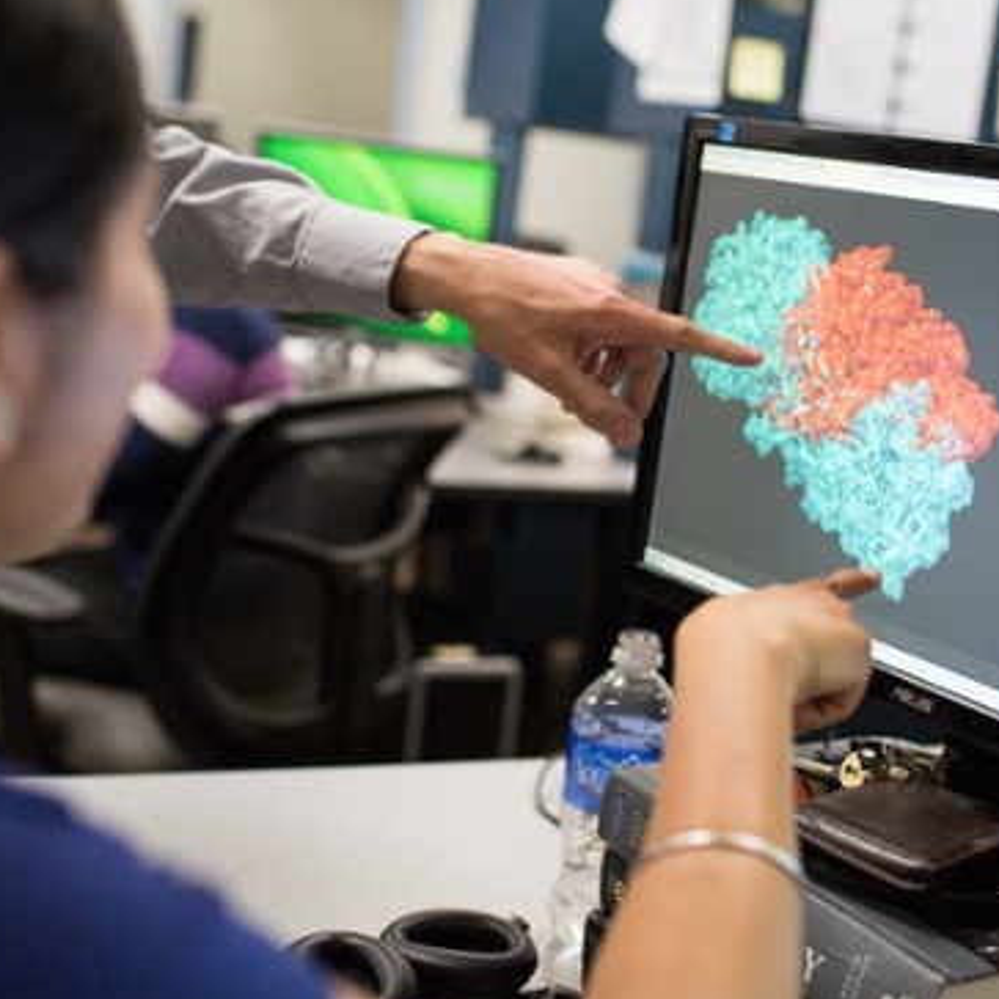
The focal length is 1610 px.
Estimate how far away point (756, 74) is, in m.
2.531
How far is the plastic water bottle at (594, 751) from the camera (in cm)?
112.4
